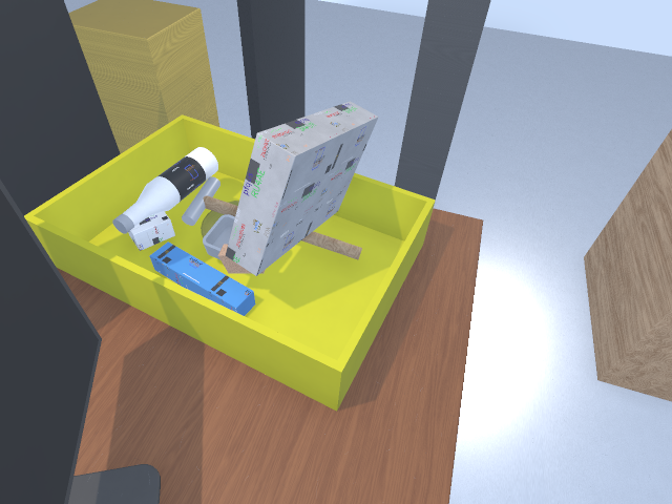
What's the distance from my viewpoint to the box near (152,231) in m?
0.833 m.
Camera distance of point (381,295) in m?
0.648 m.
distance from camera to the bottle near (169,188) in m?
0.783 m.
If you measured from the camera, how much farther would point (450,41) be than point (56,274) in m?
1.292 m.
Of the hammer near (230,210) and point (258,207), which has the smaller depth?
Point (258,207).
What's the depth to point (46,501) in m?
0.441 m.
